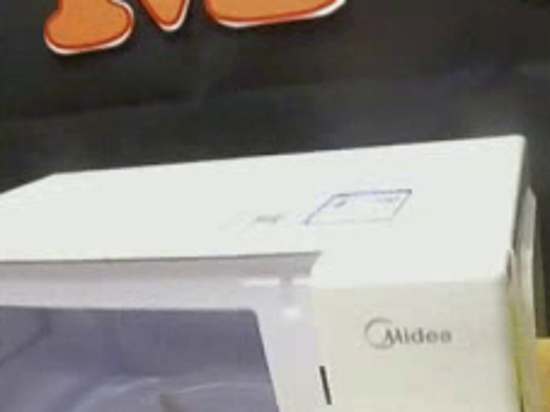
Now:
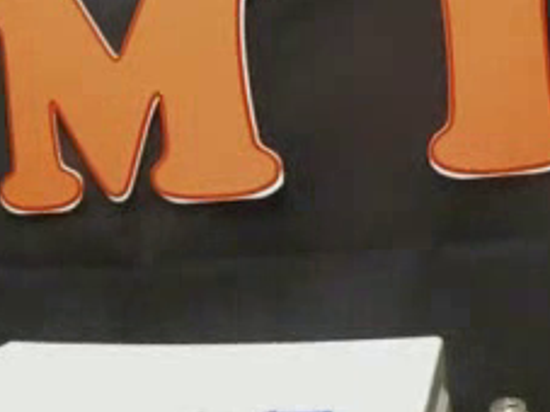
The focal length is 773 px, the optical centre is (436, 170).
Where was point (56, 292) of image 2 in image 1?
[104, 133]
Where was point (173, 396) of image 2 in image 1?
[229, 195]
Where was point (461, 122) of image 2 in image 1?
out of view
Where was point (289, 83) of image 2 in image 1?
out of view
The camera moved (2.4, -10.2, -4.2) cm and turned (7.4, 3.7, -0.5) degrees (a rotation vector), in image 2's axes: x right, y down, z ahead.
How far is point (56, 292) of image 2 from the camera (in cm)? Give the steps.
Match in image 1: (104, 133)
Lens distortion: too large to triangulate
Depth ≈ 82.3 cm
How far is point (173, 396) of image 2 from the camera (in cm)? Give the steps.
Match in image 1: (229, 195)
Lens distortion: too large to triangulate
Depth ≈ 49.5 cm
